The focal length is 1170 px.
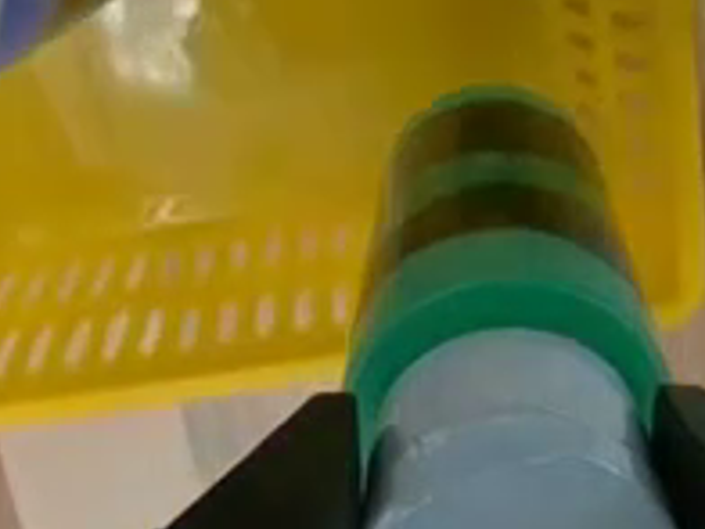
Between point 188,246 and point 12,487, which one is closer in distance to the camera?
point 188,246

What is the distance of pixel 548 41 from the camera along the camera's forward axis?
0.749 feet

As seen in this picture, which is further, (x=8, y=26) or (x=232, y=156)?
(x=232, y=156)

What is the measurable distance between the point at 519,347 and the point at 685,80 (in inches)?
3.68

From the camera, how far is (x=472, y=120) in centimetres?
15.3

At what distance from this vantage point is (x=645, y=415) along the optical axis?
0.10 metres

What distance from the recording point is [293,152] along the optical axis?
0.796 ft

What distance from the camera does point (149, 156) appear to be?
0.24 m

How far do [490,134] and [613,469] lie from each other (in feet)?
0.23

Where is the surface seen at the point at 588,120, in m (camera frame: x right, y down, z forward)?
(0.045, -0.028, 0.221)

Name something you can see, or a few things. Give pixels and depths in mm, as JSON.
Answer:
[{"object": "green bottle", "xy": [483, 426], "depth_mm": 89}]

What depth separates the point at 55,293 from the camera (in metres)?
0.24

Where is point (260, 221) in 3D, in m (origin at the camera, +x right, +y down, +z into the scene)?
(-0.019, -0.009, 0.244)

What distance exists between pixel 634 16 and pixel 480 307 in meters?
0.10

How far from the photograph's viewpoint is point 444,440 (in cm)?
8.9

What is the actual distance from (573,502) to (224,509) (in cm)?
2.6

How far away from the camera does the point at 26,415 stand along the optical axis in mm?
205

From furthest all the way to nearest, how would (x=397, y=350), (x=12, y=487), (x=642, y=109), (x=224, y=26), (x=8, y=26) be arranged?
(x=12, y=487) → (x=224, y=26) → (x=642, y=109) → (x=8, y=26) → (x=397, y=350)
